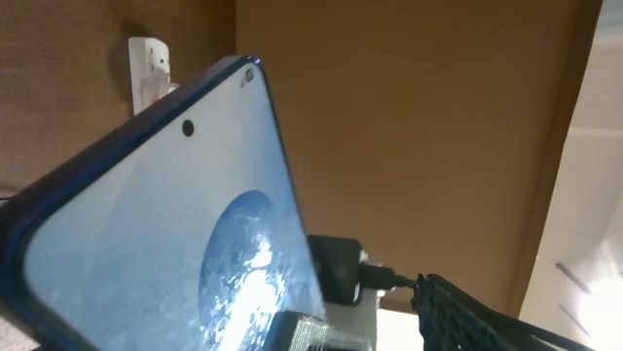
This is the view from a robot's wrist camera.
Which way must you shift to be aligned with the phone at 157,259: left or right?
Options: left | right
left
